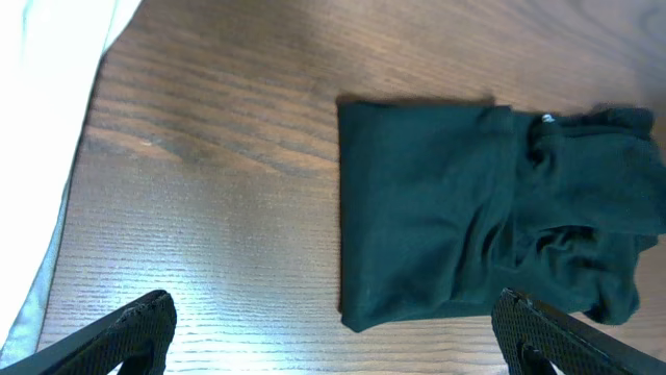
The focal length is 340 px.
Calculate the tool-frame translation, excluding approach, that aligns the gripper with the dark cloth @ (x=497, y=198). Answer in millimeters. 157 mm right, then 81 mm down.
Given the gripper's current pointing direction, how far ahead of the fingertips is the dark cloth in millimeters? 219 mm.
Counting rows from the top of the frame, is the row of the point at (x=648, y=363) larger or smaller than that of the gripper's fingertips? Larger.
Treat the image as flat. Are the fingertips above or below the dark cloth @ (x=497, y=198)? Below.
